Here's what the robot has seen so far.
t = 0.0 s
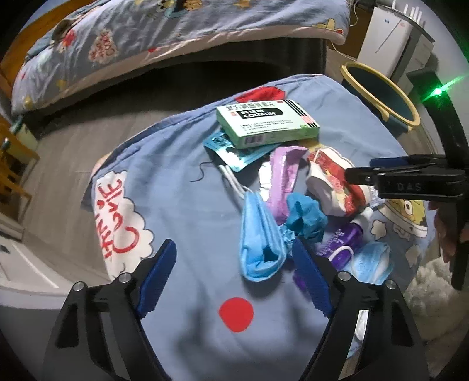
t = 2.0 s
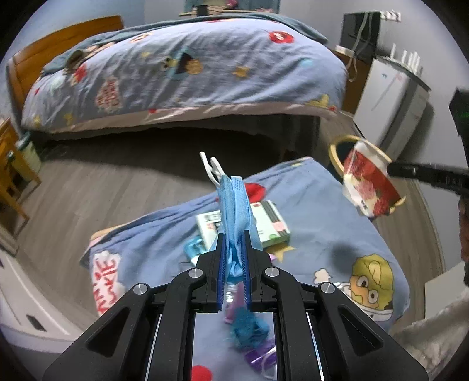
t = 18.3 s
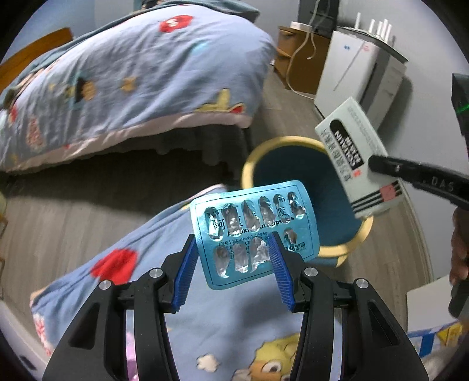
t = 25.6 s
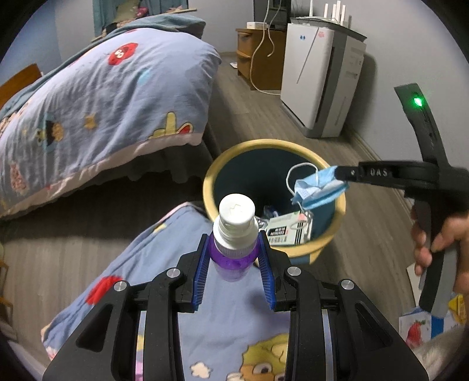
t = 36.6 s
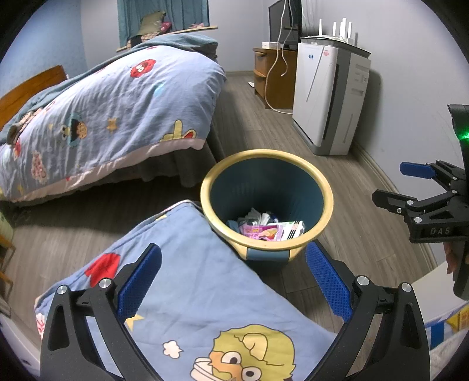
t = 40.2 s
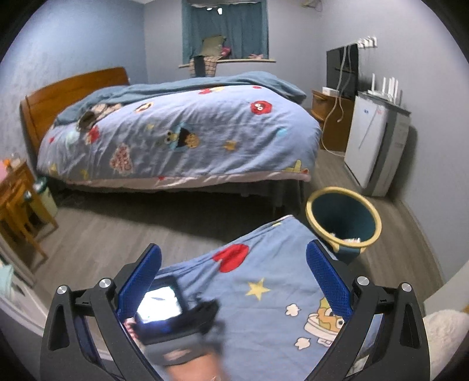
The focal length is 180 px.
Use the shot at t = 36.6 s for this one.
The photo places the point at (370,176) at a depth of 73 centimeters.
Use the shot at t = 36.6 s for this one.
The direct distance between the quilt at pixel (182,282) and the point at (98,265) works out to 17 centimeters.
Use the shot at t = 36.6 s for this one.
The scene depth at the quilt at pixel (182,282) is 25 centimeters.
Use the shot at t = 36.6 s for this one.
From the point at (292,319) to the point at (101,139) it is 61 centimeters.
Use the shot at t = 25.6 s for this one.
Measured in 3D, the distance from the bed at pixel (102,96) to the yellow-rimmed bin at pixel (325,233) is 50 centimeters.
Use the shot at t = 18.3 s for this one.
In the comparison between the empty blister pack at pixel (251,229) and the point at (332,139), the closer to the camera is the empty blister pack at pixel (251,229).
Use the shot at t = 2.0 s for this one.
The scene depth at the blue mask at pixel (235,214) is 13 centimeters.
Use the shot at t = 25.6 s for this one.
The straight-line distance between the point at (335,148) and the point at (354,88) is 34 centimeters.
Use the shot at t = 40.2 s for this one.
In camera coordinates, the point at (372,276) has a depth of 52 centimeters.
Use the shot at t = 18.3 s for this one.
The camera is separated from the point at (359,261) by 46 centimeters.
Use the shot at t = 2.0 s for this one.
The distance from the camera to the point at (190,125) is 61 centimeters.
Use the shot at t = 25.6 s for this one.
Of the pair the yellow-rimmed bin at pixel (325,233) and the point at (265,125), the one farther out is the point at (265,125).
